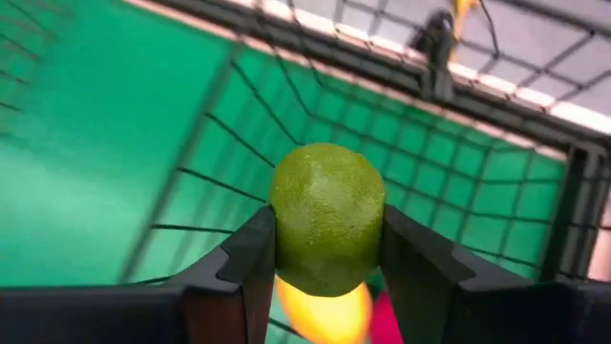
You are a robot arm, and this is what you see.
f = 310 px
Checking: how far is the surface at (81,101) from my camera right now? 28.6 centimetres
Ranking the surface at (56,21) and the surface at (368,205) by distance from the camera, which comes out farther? the surface at (56,21)
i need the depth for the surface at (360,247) 9.4 centimetres
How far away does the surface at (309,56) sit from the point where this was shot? 28.1 centimetres
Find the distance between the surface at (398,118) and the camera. 27.5 centimetres
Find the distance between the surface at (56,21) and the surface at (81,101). 8.9 centimetres
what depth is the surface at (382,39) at 28.2 centimetres
